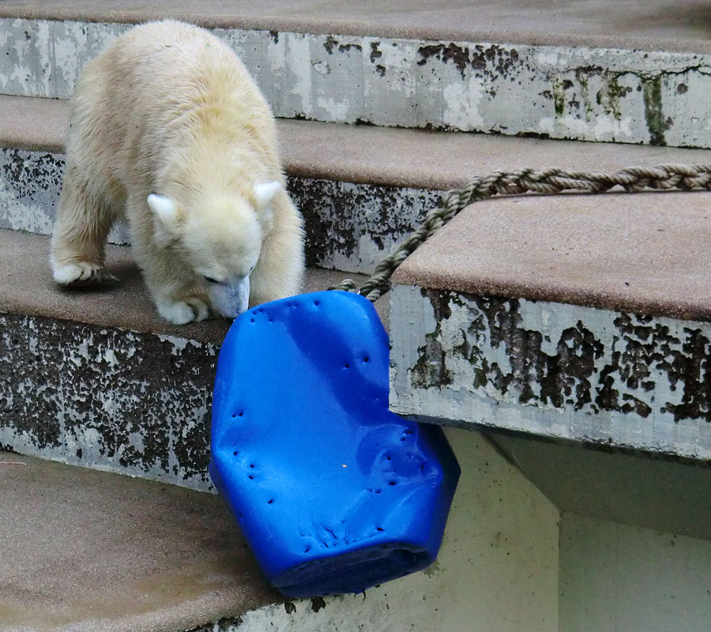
The true width of the blue float is 0.50 m.
The blue float is at a depth of 3.16 m.
